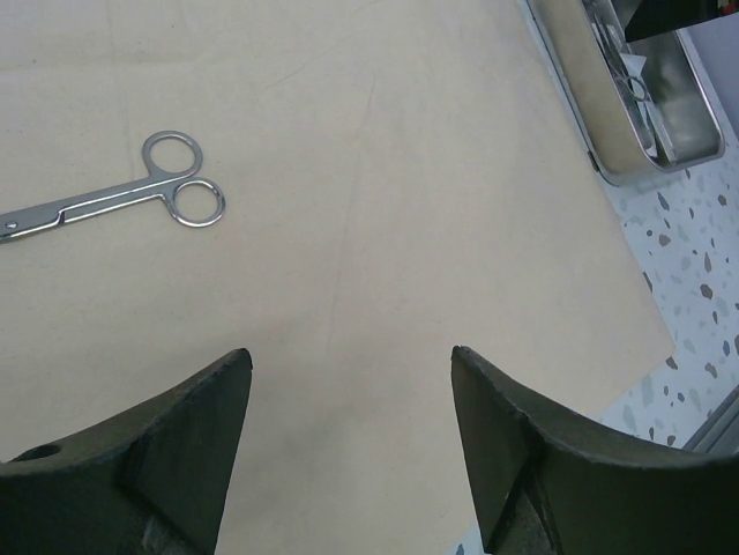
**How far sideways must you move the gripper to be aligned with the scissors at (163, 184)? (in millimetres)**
Left by 97 millimetres

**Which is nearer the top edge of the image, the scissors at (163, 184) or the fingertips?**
The scissors at (163, 184)

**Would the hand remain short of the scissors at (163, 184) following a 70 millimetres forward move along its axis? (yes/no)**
Yes

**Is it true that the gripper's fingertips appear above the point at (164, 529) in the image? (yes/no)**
Yes

